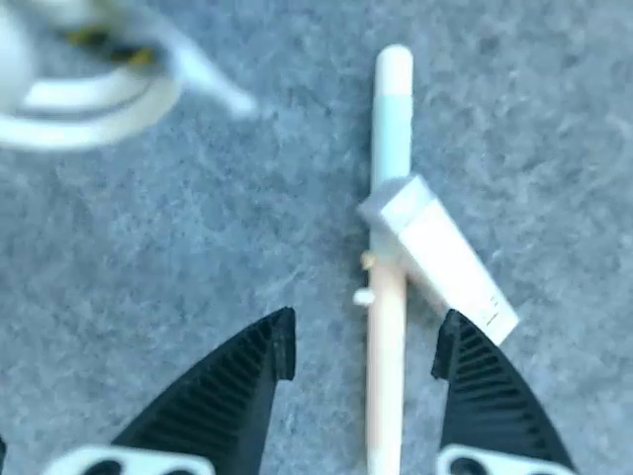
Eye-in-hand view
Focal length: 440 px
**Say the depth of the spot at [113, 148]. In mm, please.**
Roughly 146 mm.

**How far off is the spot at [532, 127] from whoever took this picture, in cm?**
It's roughly 14.2 cm from the lens.

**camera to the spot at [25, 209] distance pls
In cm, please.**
That's 15.0 cm.

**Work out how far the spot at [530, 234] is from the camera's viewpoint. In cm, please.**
14.6 cm or so.

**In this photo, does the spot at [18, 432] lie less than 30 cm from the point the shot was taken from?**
Yep

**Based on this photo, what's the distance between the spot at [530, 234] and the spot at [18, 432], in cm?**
~19.2 cm

